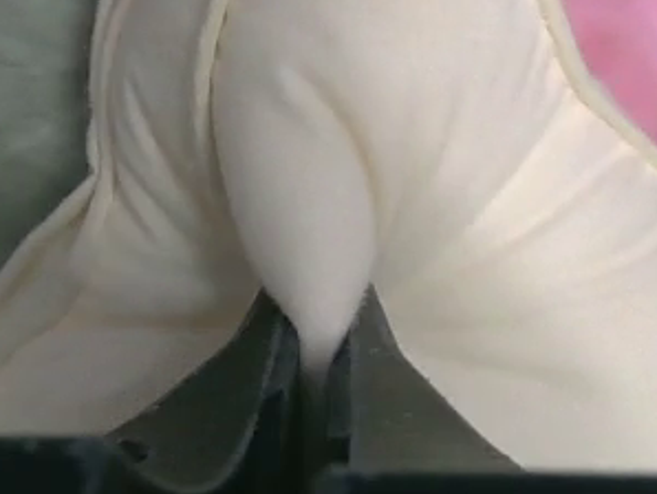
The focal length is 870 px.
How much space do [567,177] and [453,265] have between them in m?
0.034

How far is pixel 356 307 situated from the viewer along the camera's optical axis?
0.418 feet

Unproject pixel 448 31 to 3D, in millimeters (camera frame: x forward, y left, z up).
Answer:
(143, -20, 36)

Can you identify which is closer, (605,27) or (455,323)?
(455,323)

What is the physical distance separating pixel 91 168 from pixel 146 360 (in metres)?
0.044

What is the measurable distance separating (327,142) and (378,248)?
0.070 ft

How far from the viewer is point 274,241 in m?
0.130

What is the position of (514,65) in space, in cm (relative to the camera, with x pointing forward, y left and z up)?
(15.8, -3.5, 3.4)

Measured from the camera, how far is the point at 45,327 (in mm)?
158

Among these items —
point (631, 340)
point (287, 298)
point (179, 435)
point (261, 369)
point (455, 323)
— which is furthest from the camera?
point (631, 340)

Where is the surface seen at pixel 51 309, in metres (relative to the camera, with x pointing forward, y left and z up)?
(0.158, 0.050, -0.011)

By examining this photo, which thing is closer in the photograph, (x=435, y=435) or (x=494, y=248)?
(x=435, y=435)

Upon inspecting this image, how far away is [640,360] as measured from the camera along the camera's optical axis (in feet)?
0.607

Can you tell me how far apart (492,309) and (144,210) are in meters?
0.068

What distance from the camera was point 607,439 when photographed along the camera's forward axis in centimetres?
18.3

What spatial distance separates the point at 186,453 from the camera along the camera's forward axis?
77 mm

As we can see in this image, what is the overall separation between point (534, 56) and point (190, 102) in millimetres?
67

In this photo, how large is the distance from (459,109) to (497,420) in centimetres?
6.2

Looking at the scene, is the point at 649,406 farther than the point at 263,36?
Yes

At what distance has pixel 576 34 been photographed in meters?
0.207

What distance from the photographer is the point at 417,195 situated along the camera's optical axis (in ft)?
0.482

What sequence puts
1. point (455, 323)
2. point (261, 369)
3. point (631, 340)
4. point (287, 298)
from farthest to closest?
1. point (631, 340)
2. point (455, 323)
3. point (287, 298)
4. point (261, 369)

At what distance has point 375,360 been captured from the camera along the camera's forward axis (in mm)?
105
